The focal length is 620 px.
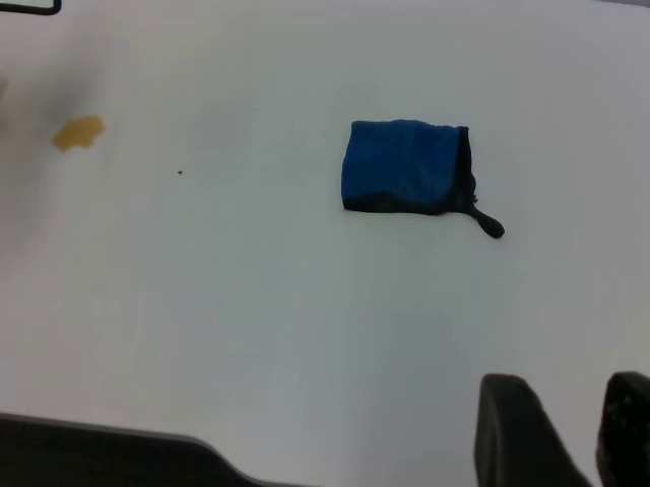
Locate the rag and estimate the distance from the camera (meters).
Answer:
[406,167], 0.586 meters

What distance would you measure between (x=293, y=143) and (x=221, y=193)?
0.301 ft

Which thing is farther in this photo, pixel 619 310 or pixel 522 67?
pixel 522 67

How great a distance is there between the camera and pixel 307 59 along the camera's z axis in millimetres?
686

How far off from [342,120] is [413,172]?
0.10 metres

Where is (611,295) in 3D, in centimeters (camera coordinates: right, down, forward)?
(25.0, 4.0, 53.4)

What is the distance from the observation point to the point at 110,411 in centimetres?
47.4

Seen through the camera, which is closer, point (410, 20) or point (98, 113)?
point (98, 113)

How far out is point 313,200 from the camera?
0.58 m

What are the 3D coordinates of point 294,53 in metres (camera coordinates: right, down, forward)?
(-0.028, -0.218, 0.691)

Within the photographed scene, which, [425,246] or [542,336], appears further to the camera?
[425,246]

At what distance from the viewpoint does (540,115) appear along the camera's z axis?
64.8cm

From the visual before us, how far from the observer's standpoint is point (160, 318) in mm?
515

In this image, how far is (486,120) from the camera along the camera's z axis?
643 mm

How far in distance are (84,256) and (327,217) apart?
21.8 centimetres

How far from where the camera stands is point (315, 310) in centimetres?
52.1

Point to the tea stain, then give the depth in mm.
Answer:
(77, 133), 621 mm

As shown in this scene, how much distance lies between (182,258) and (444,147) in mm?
270

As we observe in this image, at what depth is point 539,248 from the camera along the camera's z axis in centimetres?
55.9
